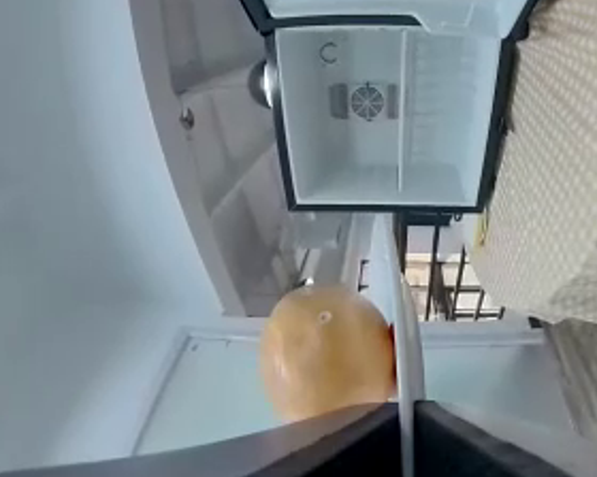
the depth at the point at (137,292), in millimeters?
2430 mm
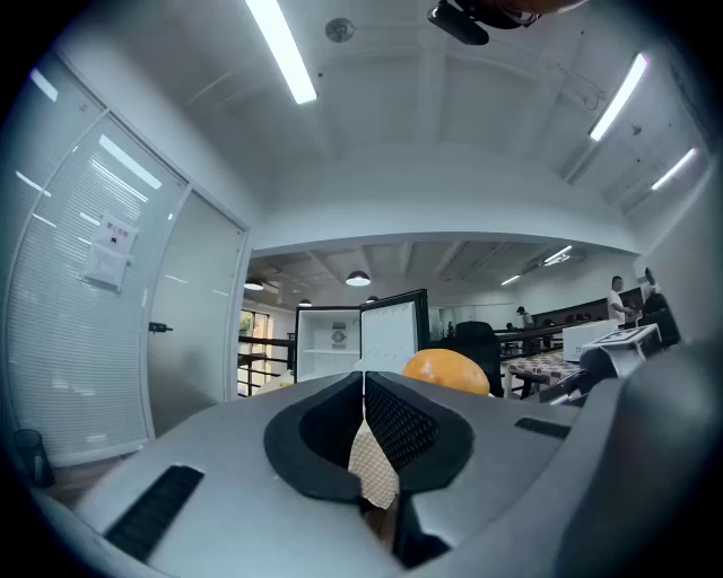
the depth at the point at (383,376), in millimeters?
101 mm
